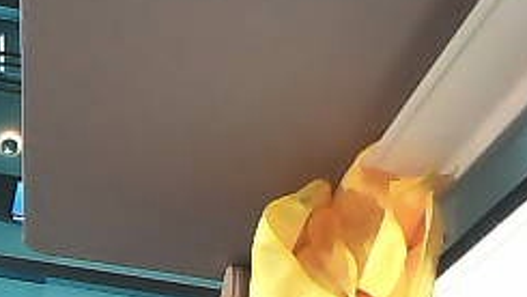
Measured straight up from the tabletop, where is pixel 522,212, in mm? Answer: 0
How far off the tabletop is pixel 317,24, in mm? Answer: 128
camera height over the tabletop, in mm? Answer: 266
